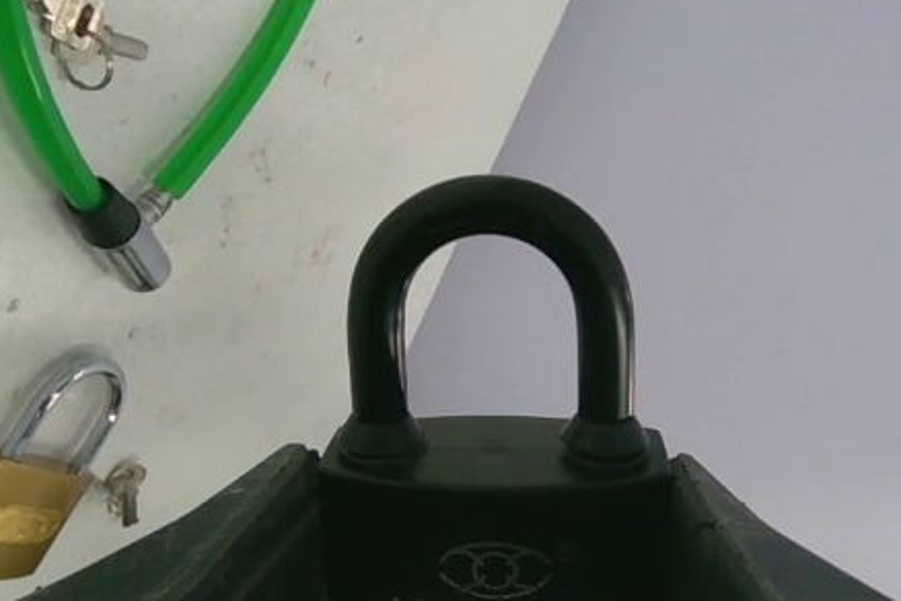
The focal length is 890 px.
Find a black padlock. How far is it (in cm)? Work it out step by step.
Pixel: (494, 513)
Endpoints: (321, 464), (667, 464)
Apparent size = 667 - 321 = 346 px
Real size ≈ 5.0 cm
Distance = focal length * real size / apparent size = 890 * 5.0 / 346 = 12.9 cm
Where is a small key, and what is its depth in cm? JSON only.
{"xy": [126, 476], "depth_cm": 44.5}
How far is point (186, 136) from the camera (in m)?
0.360
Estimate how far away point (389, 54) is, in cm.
48.9
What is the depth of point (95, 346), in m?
0.378
